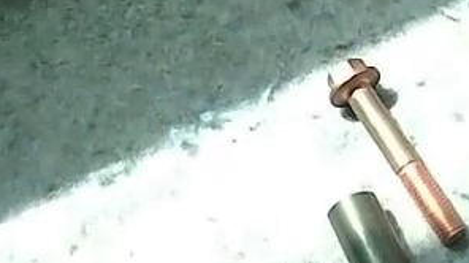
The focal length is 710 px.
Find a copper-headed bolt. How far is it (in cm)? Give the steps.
Pixel: (355, 83)
Edges: (344, 68), (442, 242)
Size in pixels = sqrt((442 - 344)^2 + (242 - 68)^2) = 200 px
Real size: about 6.9 cm
Depth = focal length * real size / size in pixels = 710 * 6.9 / 200 = 24.5 cm
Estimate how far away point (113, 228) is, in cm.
26.3
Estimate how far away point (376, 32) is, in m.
0.28
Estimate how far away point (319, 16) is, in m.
0.28
